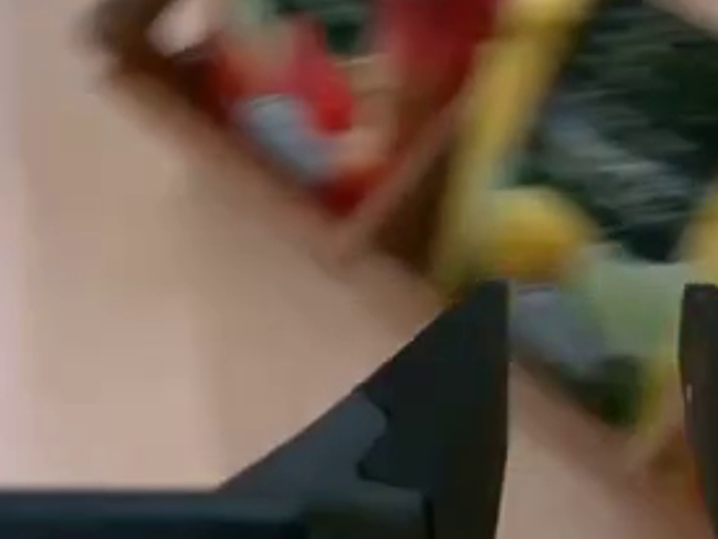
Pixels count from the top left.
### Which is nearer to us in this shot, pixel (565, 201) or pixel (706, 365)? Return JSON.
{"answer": "pixel (706, 365)"}

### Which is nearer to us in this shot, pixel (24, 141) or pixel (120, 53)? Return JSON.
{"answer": "pixel (120, 53)"}

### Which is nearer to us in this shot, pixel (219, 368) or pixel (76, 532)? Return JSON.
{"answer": "pixel (76, 532)"}

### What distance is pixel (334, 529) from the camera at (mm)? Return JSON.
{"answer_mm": 49}

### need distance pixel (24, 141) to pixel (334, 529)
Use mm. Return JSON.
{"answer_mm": 263}

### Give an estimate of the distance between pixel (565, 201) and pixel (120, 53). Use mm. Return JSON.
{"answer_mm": 115}

